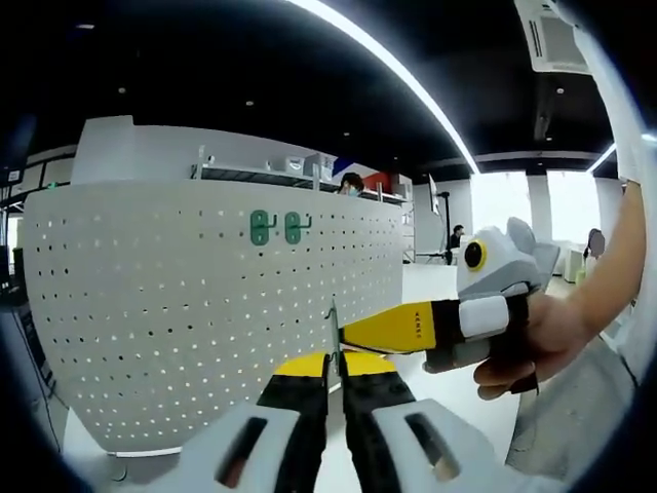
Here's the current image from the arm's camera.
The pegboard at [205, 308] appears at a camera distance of 8.5 inches.
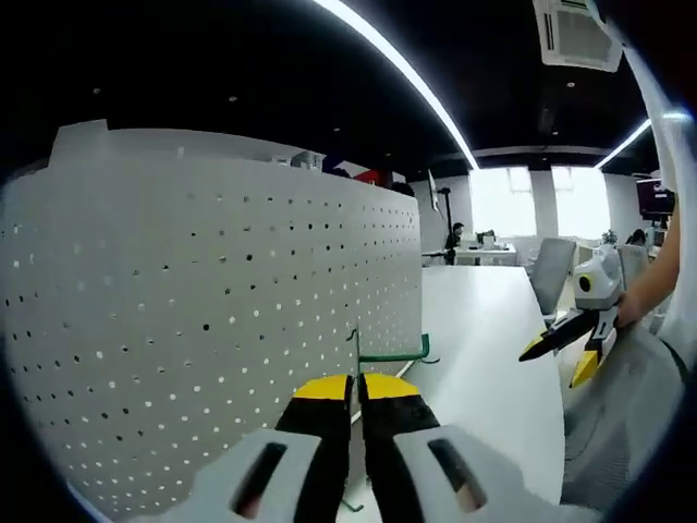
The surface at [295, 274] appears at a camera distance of 9.2 inches.
